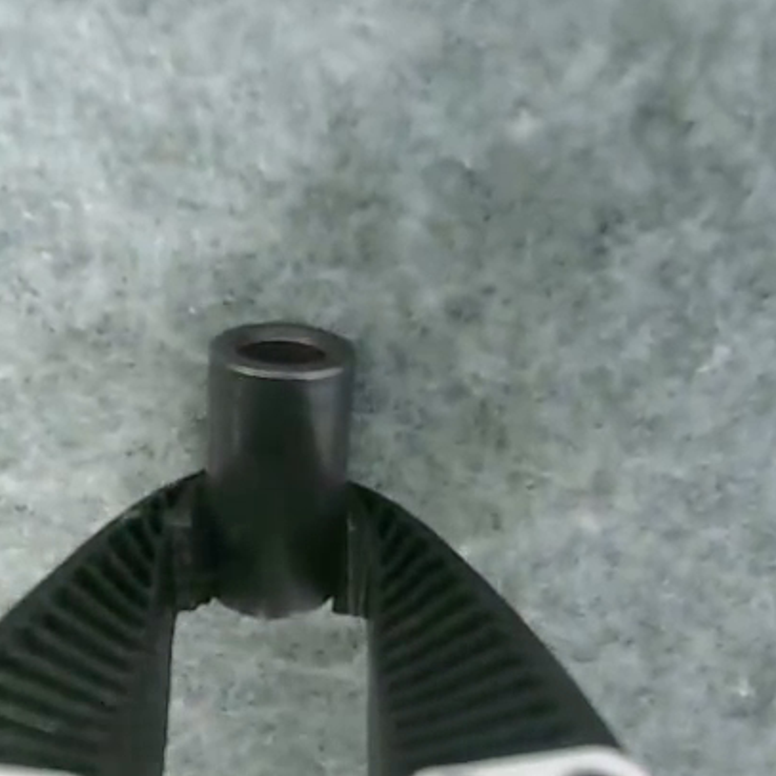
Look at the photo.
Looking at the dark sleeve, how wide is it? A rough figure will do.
2 centimeters

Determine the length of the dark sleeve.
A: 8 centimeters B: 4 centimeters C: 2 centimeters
B: 4 centimeters

